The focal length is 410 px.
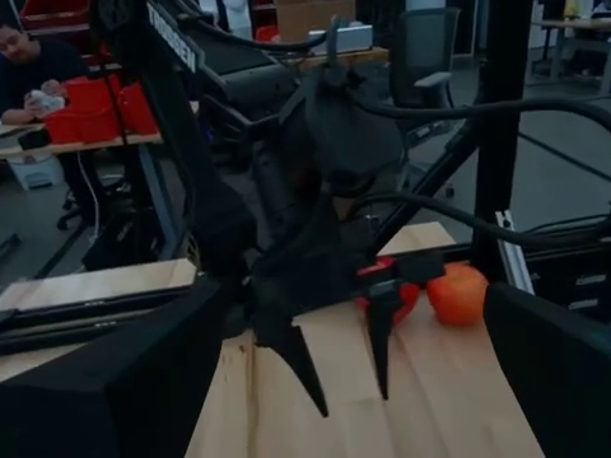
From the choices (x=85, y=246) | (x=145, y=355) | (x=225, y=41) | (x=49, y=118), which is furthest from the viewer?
(x=85, y=246)

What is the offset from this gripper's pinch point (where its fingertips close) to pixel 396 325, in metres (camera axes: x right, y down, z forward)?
(0.101, 0.103, 0.414)

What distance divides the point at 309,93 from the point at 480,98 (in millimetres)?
306

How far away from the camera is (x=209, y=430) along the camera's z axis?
421mm

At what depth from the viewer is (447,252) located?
24.47 inches

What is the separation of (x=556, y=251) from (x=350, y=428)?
412 millimetres

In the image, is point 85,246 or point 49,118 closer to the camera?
point 49,118

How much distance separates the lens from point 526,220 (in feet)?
7.62

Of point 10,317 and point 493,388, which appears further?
point 10,317

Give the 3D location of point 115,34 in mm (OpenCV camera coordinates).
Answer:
(-202, -206, 446)

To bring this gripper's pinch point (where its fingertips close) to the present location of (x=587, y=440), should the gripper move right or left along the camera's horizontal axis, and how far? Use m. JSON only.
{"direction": "right", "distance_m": 0.035}

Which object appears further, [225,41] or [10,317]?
[10,317]

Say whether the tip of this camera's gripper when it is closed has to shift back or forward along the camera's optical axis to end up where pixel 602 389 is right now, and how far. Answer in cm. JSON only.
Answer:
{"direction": "back", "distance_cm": 4.3}

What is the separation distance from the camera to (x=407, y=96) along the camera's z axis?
8.586ft

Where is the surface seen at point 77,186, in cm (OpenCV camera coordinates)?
(-128.3, -23.9, 237.2)

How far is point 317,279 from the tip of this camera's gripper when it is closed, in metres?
0.15

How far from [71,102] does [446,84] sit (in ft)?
6.41

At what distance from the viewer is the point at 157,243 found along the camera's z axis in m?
2.48

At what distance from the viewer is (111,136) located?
1856 millimetres

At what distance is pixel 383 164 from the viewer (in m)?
0.26

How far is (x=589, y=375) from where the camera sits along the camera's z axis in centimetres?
6.9

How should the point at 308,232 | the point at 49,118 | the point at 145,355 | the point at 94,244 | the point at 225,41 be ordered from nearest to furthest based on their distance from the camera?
the point at 145,355 < the point at 308,232 < the point at 225,41 < the point at 49,118 < the point at 94,244

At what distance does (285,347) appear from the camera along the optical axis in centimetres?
30.7

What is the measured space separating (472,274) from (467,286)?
0.02 meters

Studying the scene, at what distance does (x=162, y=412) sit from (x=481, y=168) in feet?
1.70

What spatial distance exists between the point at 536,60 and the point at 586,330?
5.90 metres

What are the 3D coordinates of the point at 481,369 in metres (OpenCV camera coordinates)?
(0.195, 0.156, 0.443)
